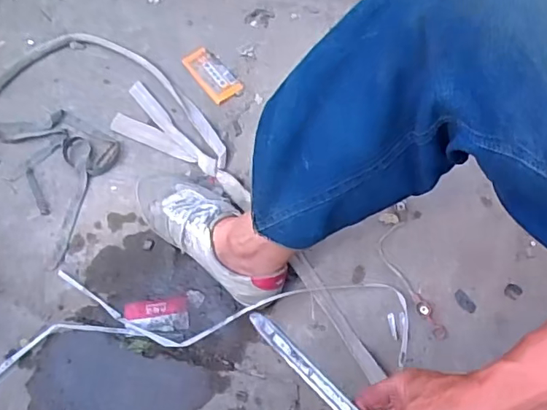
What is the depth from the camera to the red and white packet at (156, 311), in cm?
75.9
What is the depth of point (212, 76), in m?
0.88
